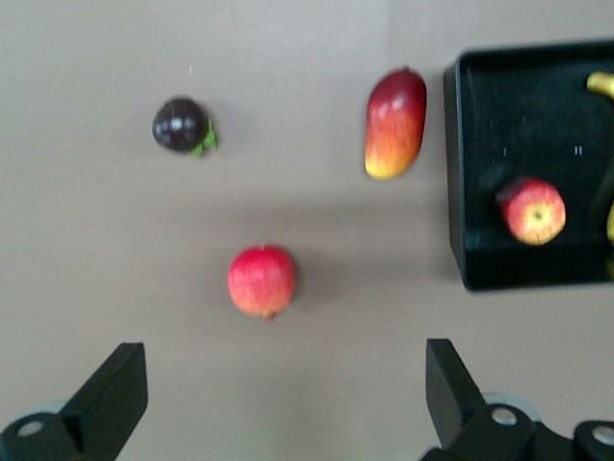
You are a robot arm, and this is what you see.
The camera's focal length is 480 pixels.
Input: Lateral offset, tool tip to the box seen at column 458, row 179 in cm?
Output: Approximately 14.8 cm to the right.
Input: Please tell me the depth of the box seen at column 458, row 179 as seen from the camera. Report lengths in cm.
Output: It's about 47.0 cm away.
Input: Give the vertical distance between the gripper's pointing direction and the box seen at column 458, row 179 in the hand-mounted camera view. Report lengths in cm.
Output: Moving 2.8 cm up aligns it.
